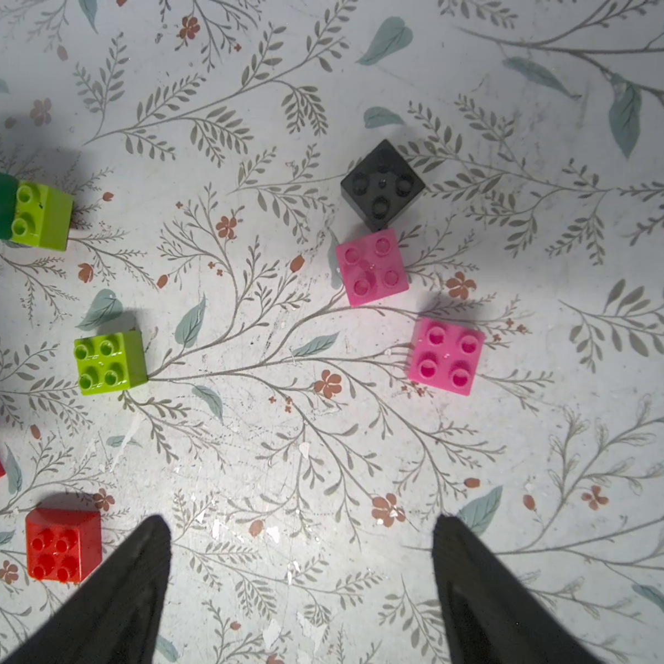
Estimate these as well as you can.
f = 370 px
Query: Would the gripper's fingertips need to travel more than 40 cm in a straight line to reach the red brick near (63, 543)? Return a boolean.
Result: False
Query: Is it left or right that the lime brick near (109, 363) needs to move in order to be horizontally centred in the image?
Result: Right
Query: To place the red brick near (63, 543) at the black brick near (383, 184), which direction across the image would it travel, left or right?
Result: Right
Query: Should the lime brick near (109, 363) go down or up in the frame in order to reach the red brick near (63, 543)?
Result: Down
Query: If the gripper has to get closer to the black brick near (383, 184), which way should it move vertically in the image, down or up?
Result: Up
